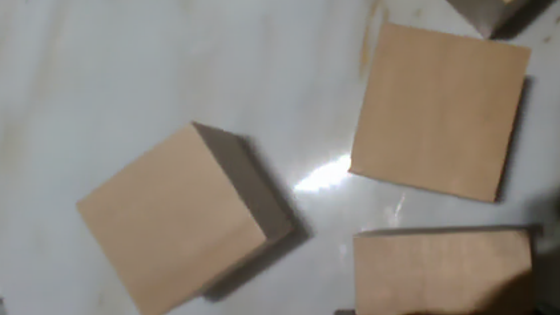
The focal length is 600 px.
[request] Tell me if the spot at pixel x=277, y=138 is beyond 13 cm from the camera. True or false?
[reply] True.
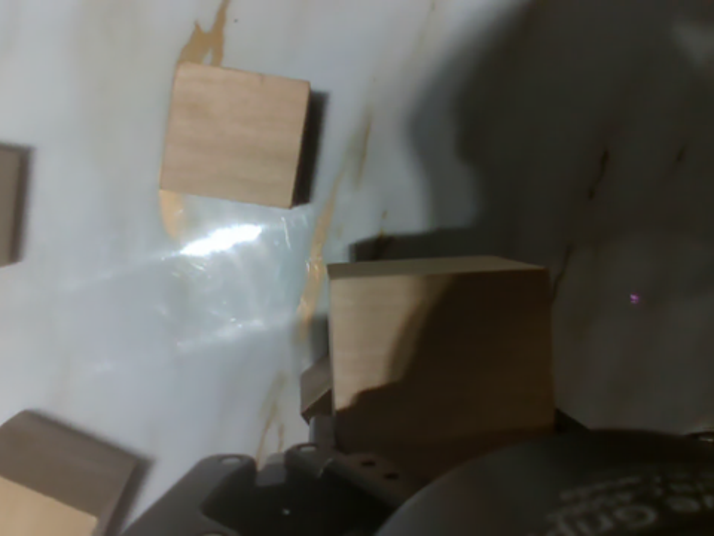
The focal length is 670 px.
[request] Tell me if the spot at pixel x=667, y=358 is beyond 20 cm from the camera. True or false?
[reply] True.
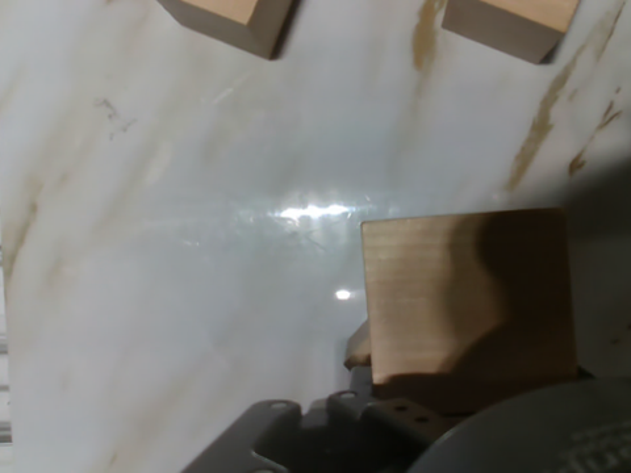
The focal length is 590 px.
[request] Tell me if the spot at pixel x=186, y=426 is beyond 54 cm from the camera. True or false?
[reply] False.
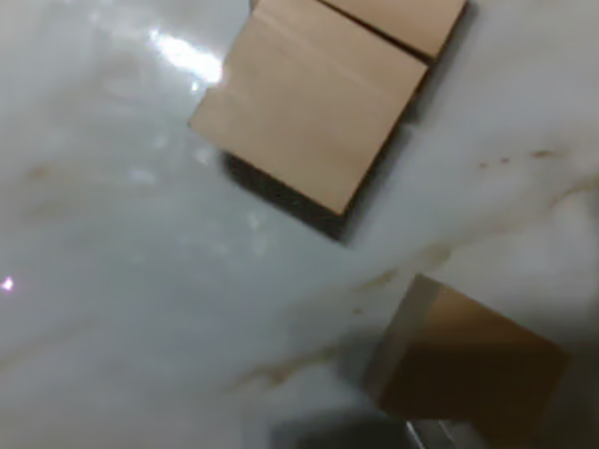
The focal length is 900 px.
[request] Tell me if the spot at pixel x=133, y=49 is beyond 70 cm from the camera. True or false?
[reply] False.
